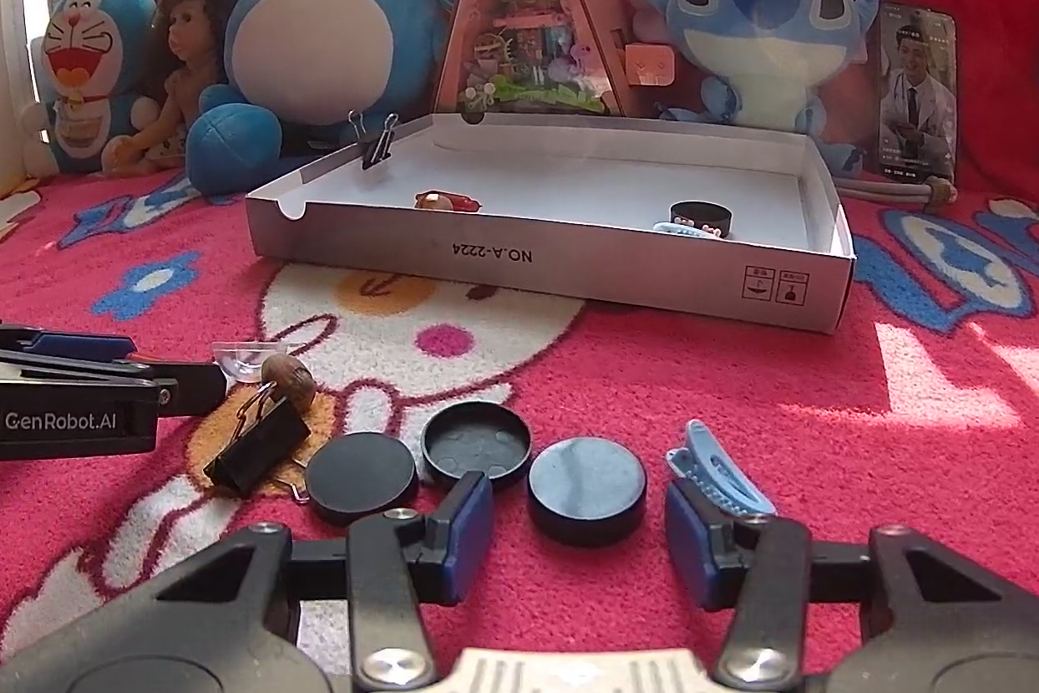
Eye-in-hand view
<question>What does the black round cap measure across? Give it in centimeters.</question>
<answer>3.2</answer>
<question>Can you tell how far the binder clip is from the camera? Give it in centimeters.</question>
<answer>40.0</answer>
